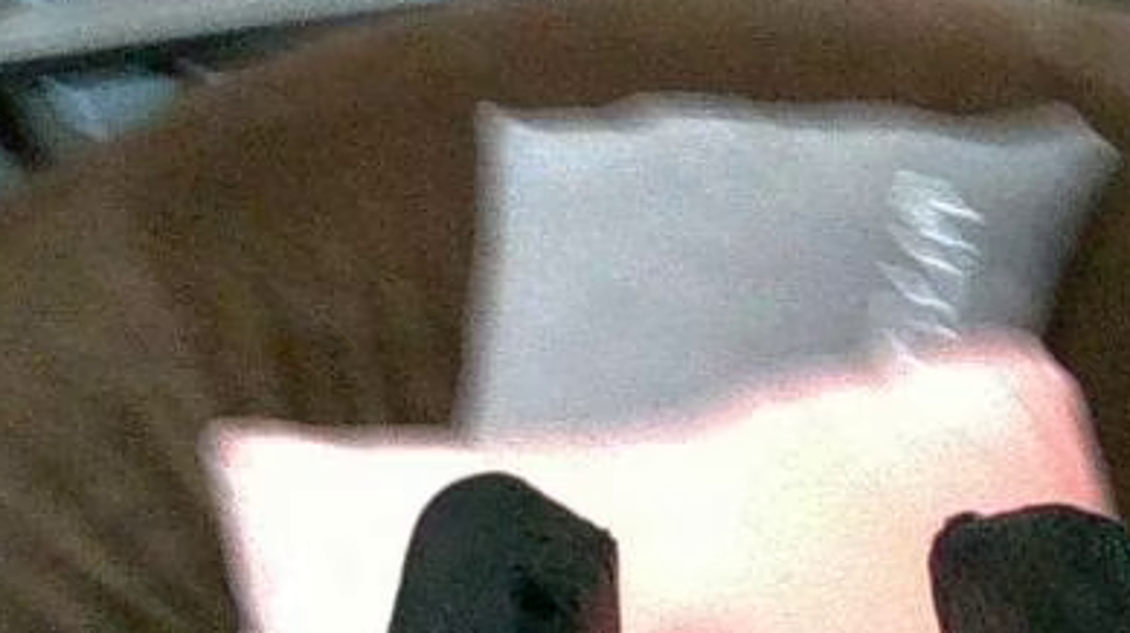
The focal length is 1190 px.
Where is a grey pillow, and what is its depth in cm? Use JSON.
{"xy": [687, 248], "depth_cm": 46.4}
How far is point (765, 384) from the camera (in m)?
0.44
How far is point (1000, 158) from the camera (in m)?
0.45
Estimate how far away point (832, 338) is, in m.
0.44
